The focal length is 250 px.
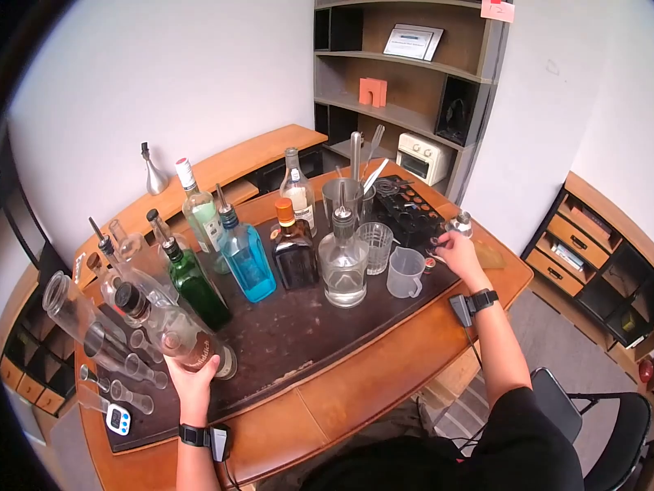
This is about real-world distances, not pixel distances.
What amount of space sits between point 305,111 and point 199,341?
5.986 feet

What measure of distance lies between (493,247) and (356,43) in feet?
5.452

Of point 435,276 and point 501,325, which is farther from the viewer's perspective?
point 435,276

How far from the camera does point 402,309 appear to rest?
50.6 cm

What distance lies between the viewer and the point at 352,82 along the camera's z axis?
1.484m

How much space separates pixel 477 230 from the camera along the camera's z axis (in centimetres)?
63.6

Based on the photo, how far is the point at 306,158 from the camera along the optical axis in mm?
1507

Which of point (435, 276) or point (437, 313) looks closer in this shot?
point (437, 313)

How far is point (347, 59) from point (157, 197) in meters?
1.482

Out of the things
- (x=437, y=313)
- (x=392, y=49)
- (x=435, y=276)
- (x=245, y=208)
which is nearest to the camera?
(x=437, y=313)

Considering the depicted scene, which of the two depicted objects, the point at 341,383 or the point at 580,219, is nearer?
the point at 341,383

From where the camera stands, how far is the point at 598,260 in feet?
2.520

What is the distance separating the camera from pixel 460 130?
99.2cm

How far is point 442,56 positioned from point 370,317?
4.535ft

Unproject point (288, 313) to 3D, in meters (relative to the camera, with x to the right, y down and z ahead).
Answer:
(-0.085, 0.144, 0.526)

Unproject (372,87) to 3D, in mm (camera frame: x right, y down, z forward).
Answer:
(245, -988, 1325)

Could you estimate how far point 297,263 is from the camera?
499 mm

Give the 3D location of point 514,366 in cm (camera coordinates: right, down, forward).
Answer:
(33.1, 22.1, 32.1)

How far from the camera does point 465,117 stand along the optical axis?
3.099 feet

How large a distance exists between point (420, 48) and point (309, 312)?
143.0cm

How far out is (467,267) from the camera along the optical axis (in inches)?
17.49

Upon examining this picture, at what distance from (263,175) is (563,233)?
172.3 centimetres

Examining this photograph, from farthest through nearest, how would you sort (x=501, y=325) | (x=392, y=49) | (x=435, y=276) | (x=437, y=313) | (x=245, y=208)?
(x=392, y=49) > (x=245, y=208) > (x=435, y=276) > (x=437, y=313) > (x=501, y=325)
